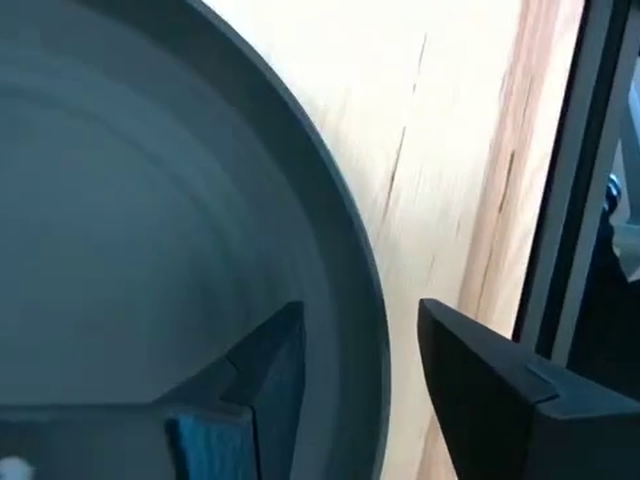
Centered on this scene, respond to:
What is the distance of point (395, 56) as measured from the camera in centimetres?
13.3

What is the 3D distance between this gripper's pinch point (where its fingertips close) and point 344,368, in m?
0.033

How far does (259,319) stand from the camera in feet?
0.439

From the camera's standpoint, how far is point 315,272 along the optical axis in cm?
13.3

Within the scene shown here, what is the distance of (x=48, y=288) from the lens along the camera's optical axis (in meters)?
0.131

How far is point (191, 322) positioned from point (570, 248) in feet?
0.404

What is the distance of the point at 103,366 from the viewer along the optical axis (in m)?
0.134

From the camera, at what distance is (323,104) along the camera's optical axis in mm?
133

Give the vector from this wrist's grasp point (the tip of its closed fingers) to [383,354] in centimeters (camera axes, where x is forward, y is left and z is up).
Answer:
(2.4, -0.9, -1.5)

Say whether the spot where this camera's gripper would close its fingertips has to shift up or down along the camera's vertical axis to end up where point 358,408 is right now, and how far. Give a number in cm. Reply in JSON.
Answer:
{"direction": "down", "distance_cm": 3.3}

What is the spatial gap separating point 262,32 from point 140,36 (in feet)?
0.115

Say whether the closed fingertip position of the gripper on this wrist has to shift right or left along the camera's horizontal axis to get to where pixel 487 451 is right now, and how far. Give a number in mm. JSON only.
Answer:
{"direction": "right", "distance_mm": 18}

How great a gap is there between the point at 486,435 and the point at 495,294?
0.246 ft

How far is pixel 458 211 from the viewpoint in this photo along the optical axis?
5.40 inches

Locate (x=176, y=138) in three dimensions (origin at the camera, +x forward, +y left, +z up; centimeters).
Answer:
(12.9, 4.3, 3.0)

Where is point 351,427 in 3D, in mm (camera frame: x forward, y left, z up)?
(137, -10, -60)

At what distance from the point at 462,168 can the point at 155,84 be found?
9.6cm

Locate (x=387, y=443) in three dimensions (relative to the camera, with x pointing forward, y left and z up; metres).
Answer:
(0.143, -0.023, -0.068)

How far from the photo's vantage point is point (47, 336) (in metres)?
0.133

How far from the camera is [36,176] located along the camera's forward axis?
0.421 ft

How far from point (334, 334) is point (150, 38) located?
0.340ft

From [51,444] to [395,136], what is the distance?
0.392 feet
